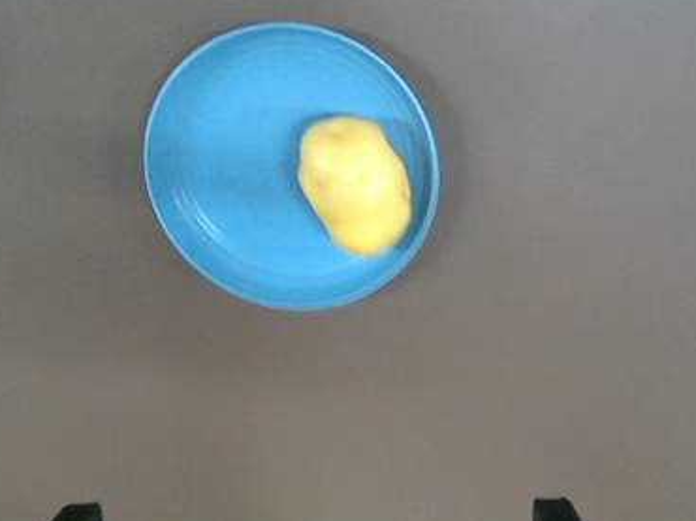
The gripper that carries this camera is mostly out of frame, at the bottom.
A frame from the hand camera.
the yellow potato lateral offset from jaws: Right by 0.4 centimeters.
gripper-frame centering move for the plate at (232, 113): Left by 7.7 centimeters, up by 11.2 centimeters.
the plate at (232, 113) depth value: 49.2 centimeters.
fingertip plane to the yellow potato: 30.2 centimeters.
